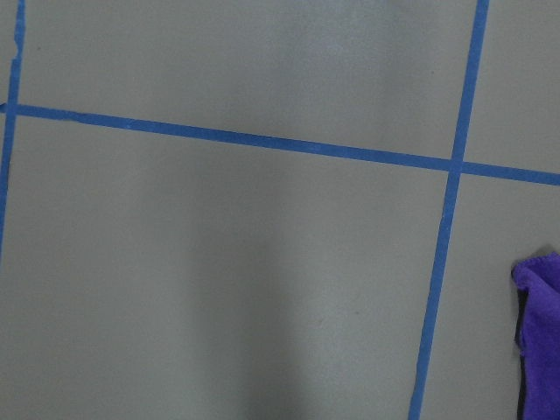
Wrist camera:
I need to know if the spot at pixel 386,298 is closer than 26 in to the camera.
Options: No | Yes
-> Yes
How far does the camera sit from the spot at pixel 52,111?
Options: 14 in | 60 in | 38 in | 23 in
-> 14 in
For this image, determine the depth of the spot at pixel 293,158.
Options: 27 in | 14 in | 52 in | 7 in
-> 14 in
